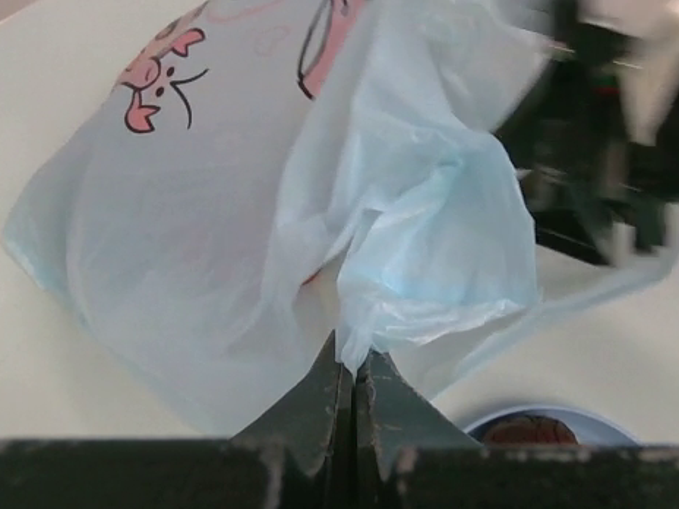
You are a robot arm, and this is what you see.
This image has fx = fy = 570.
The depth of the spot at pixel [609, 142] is 20 centimeters.
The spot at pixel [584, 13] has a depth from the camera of 15 centimeters.
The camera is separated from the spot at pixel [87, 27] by 48 centimeters.
